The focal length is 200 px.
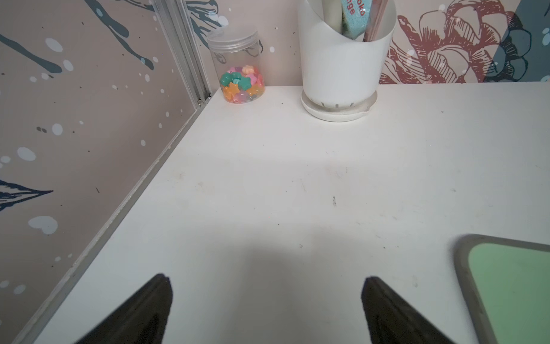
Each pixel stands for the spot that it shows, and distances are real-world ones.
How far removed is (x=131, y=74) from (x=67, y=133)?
13.3 centimetres

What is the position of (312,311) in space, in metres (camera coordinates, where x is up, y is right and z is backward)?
(-0.101, 0.028, -0.157)

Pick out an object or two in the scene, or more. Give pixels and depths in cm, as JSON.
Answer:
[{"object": "white utensil holder", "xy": [340, 62], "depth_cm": 24.9}]

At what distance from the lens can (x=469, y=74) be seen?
36.5cm

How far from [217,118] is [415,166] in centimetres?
30.4

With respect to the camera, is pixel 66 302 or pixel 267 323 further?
pixel 66 302

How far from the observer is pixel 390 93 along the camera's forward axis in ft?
1.15

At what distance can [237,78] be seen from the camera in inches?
14.31

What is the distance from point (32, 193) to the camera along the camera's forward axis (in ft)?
0.71

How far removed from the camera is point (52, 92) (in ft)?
0.75

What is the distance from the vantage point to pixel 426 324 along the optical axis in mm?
68

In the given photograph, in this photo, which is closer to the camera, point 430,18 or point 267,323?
point 267,323

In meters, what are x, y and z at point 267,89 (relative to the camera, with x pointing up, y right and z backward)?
(0.155, -0.015, -0.406)

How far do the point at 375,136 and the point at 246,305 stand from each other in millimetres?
245

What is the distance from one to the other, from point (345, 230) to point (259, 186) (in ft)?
0.34

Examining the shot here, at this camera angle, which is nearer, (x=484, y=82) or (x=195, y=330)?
(x=195, y=330)

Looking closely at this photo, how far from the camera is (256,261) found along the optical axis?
18.6 cm

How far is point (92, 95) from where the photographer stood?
27.1cm
